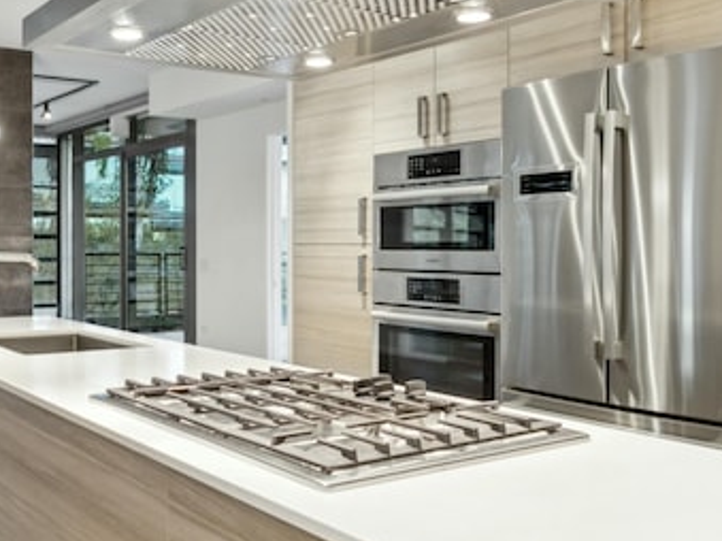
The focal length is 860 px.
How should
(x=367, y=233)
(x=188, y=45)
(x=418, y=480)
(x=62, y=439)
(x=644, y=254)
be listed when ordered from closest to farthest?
1. (x=418, y=480)
2. (x=62, y=439)
3. (x=188, y=45)
4. (x=644, y=254)
5. (x=367, y=233)

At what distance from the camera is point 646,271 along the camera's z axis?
291 centimetres

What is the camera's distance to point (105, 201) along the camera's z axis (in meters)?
9.27

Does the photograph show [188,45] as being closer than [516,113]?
Yes

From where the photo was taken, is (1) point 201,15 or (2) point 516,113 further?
(2) point 516,113

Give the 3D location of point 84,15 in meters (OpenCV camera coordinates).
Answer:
(-0.63, -0.58, 1.87)

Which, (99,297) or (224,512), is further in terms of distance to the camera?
(99,297)

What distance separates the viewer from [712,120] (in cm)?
275

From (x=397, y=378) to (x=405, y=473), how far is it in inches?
103

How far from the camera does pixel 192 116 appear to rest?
23.8 ft

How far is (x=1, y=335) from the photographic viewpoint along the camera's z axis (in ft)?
10.3

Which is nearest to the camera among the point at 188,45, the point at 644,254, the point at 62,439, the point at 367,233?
the point at 62,439

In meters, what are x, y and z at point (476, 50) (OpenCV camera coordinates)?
(0.46, -0.90, 3.57)

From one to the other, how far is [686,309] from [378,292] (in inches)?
59.1

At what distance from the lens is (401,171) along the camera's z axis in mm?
3881

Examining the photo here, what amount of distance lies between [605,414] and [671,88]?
42.9 inches

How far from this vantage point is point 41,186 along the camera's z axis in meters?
10.4

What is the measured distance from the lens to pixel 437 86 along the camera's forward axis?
147 inches

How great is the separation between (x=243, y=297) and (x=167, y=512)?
5.75 meters

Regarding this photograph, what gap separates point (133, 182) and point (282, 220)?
2524 mm

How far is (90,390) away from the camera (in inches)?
76.6

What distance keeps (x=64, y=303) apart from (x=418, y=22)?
355 inches

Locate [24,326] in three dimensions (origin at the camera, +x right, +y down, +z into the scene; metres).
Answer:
(-1.39, 0.23, 3.39)
